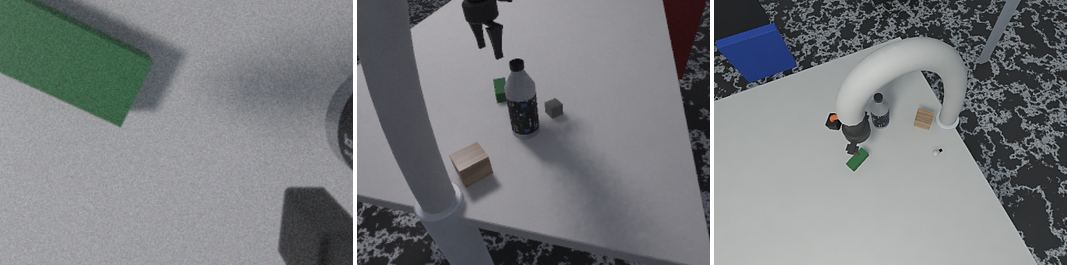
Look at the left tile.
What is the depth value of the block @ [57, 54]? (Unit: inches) ~8.4 in
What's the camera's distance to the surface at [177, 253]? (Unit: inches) ~11.3 in
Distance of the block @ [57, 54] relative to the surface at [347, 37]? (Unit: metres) ~0.151 m
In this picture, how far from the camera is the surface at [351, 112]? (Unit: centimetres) ~24.7 cm
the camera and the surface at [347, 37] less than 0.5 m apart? yes
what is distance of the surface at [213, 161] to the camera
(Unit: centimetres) ~27.1 cm
